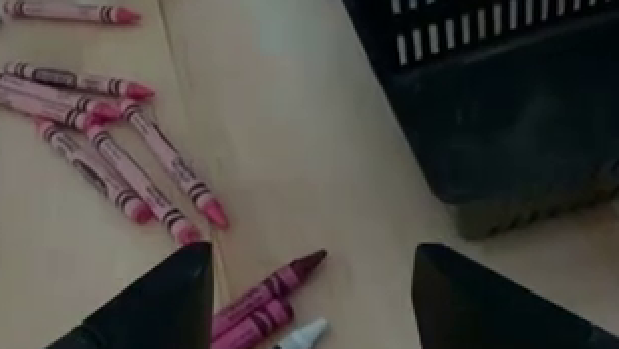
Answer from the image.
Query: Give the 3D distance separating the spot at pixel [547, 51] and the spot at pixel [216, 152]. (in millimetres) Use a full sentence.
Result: Measured point to point, the spot at pixel [547, 51] and the spot at pixel [216, 152] are 145 mm apart.
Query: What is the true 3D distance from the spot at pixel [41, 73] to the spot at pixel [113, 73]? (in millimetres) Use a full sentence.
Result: The real-world distance between the spot at pixel [41, 73] and the spot at pixel [113, 73] is approximately 37 mm.
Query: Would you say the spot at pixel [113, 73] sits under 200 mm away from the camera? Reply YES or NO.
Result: NO
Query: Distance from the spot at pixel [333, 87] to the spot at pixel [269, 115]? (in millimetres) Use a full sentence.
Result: The real-world distance between the spot at pixel [269, 115] and the spot at pixel [333, 87] is approximately 31 mm.
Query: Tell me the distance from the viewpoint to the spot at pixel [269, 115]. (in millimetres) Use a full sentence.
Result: Seen from the camera, the spot at pixel [269, 115] lies at a depth of 288 mm.
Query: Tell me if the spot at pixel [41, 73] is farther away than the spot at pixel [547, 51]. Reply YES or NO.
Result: YES
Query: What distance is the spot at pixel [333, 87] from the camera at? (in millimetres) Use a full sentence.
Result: The camera sees the spot at pixel [333, 87] at a depth of 291 mm.
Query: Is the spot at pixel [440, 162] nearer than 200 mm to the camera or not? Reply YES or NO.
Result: NO
